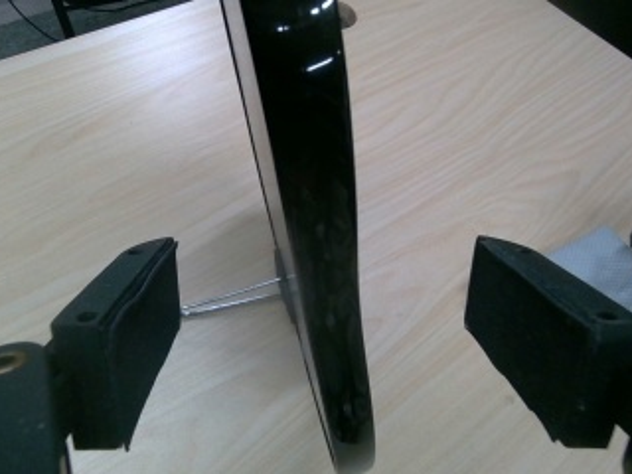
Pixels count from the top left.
I want to know how far the spot at <168, 26> is from the camera. Measure in cm. No need to be exact. Reply in plain English.
=> In camera coordinates, the spot at <168, 26> has a depth of 40 centimeters.
please estimate depth for the spot at <631, 40>
Measure in cm. No need to be exact. Reply in plain English.
=> The distance from the camera to the spot at <631, 40> is 54 centimeters.
Depth-wise, the spot at <563, 318> or the spot at <439, 257>: which comes first? Reply in plain English.
=> Out of the spot at <563, 318> and the spot at <439, 257>, closest to the camera is the spot at <563, 318>.
Estimate the real-world distance between the spot at <631, 40> and the spot at <168, 26>. Measure in cm. No need to be exact. Reply in plain English.
=> The spot at <631, 40> and the spot at <168, 26> are 54 centimeters apart.
